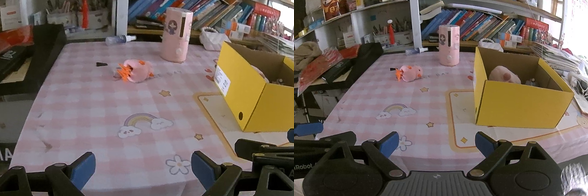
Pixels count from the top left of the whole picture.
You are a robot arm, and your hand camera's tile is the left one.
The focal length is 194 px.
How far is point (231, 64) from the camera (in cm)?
41.0
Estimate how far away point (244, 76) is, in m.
0.359
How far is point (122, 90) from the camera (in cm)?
43.5
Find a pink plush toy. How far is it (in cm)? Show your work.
Location: (137, 71)
Endpoints: (116, 68), (153, 73)
Size in pixels = sqrt((153 - 116)^2 + (73 - 68)^2) = 37 px
Real size: about 8.9 cm
Depth = focal length * real size / size in pixels = 194 * 8.9 / 37 = 46.7 cm
